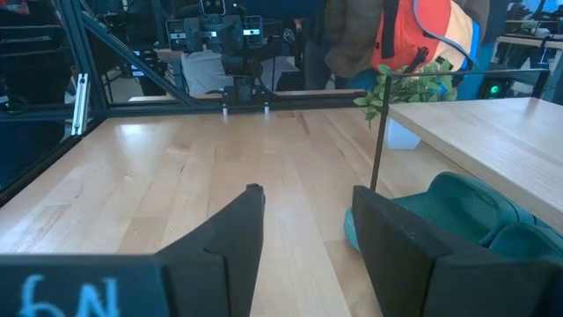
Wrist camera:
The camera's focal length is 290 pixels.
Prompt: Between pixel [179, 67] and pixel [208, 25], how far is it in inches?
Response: 8.8

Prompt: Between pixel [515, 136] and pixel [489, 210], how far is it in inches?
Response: 4.0

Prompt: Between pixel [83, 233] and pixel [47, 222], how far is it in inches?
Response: 2.5

